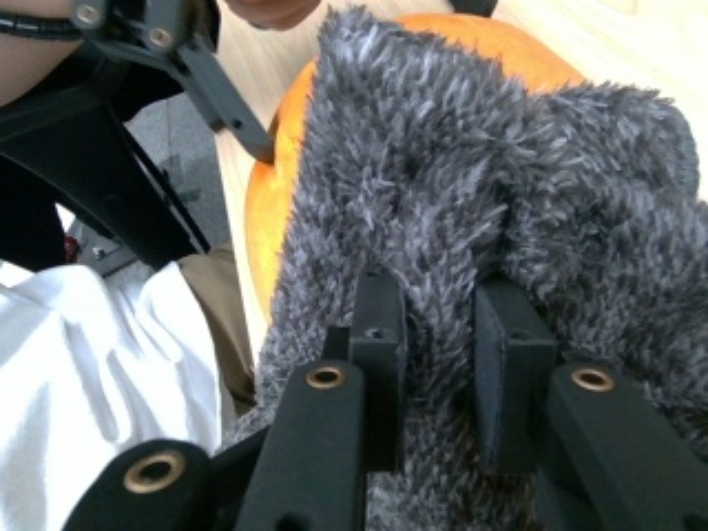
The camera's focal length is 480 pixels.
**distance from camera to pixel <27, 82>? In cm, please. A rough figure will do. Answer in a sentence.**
Relative to the camera, pixel <27, 82> sits at a depth of 34 cm.

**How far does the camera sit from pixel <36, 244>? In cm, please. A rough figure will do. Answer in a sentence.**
Pixel <36, 244> has a depth from the camera of 113 cm.

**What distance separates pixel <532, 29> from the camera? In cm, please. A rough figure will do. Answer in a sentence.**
Along the camera's viewing axis, pixel <532, 29> is 25 cm out.

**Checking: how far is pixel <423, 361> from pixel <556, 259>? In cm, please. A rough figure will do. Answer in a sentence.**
The 3D distance between pixel <423, 361> and pixel <556, 259> comes to 3 cm.

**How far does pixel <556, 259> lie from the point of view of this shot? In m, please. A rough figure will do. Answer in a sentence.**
Pixel <556, 259> lies at roughly 0.09 m from the camera.

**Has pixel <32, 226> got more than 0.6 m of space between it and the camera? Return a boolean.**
True

